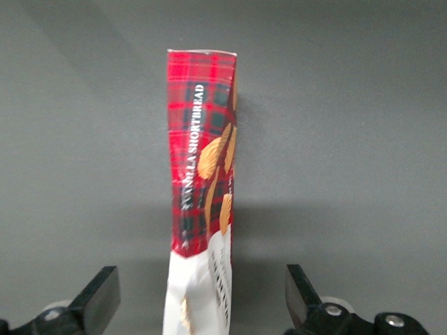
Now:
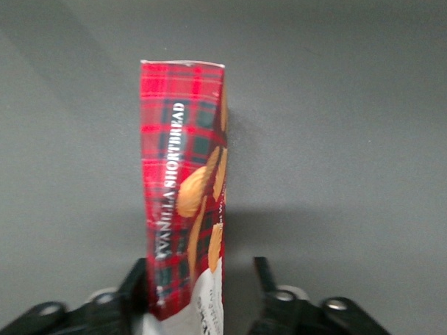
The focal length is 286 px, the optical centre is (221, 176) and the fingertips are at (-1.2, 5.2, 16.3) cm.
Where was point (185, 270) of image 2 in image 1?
[203, 222]
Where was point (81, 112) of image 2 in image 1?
[106, 96]
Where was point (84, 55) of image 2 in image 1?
[109, 44]
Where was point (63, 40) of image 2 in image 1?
[90, 31]
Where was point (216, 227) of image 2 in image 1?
[226, 196]
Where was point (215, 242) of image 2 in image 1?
[225, 210]
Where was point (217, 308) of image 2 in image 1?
[226, 266]
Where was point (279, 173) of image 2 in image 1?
[282, 151]
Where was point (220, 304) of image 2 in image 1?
[229, 264]
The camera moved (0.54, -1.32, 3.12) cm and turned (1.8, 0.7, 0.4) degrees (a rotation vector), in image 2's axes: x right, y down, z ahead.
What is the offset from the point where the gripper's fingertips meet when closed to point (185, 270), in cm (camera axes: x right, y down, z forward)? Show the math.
Same point in image 1: (203, 222)
Lens distortion: small
Corrected for the turn = (203, 222) rotated by (-1.8, -0.7, -0.4) degrees = (200, 231)
Parallax in y = 231 - 270 = -39 px
Pixels from centre = 231 - 176 = 55 px
Depth = (focal length × move down - pixels from centre × move ahead) / parallax = (286 × (-1.32) - 55 × 3.12) / (-39) = (-377.52 - 171.6) / (-39) = -549.12 / (-39) = 14.1 cm
Right of the camera = (x - centre x) × depth / focal length = (185 - 221) × 14.1 / 286 = -1.8 cm
Down from the camera = (y - centre y) × depth / focal length = (270 - 176) × 14.1 / 286 = 4.6 cm
From the fingertips = (right, down, depth) - fingertips = (-1.8, 4.6, 14.1) - (-1.2, 5.2, 16.3) = (-0.6, -0.6, -2.2) cm
Between the fingers? yes
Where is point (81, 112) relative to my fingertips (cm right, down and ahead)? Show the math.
Same point in image 1: (106, 96)
Lens distortion: small
Corrected for the turn = (106, 96) rotated by (-1.8, -0.7, -0.4) degrees = (102, 106)
Parallax in x = 102 - 81 = 21 px
Pixels from centre = 102 - 221 = -119 px
Depth = (focal length × move right - pixels from centre × move ahead) / parallax = (286 × 0.54 - (-119) × 3.12) / 21 = (154.44 - (-371.28)) / 21 = 525.72 / 21 = 25.0 cm
Right of the camera = (x - centre x) × depth / focal length = (81 - 221) × 25.0 / 286 = -12.2 cm
Down from the camera = (y - centre y) × depth / focal length = (112 - 176) × 25.0 / 286 = -5.6 cm
From the fingertips = (right, down, depth) - fingertips = (-12.2, -5.6, 25.0) - (-1.2, 5.2, 16.3) = (-11.0, -10.8, 8.7) cm
Between the fingers? no
